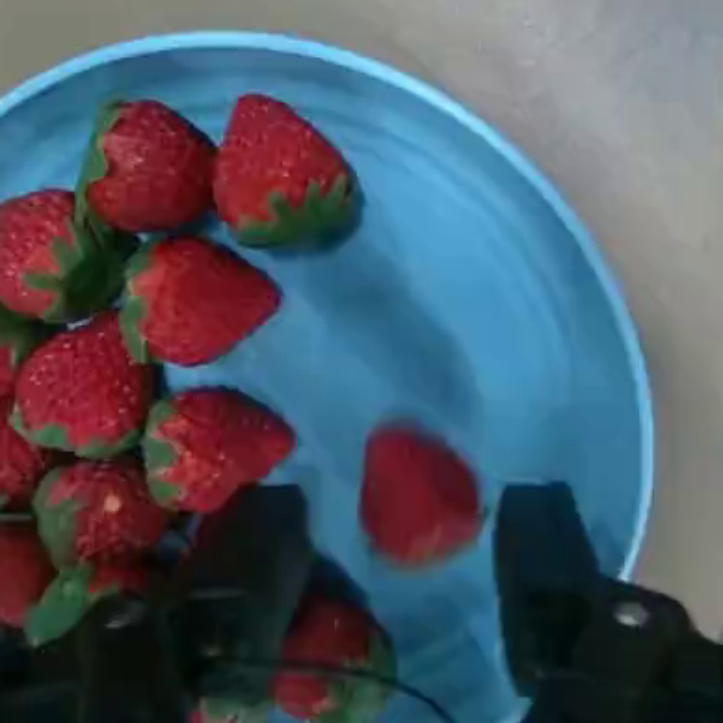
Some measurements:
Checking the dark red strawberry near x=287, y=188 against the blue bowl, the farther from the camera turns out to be the blue bowl.
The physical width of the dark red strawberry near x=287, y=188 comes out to 0.030 m.
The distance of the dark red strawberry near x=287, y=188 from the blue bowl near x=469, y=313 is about 0.057 m.
